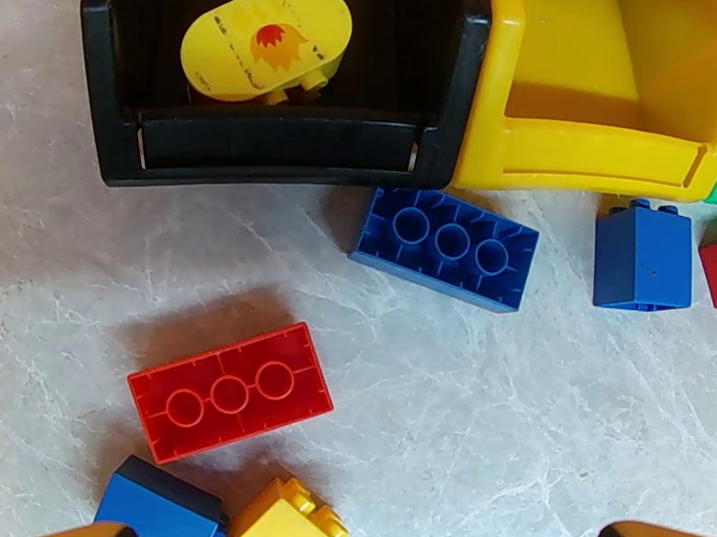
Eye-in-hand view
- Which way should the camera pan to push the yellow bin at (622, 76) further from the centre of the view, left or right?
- Left.
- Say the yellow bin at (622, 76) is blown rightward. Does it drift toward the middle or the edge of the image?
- The edge.
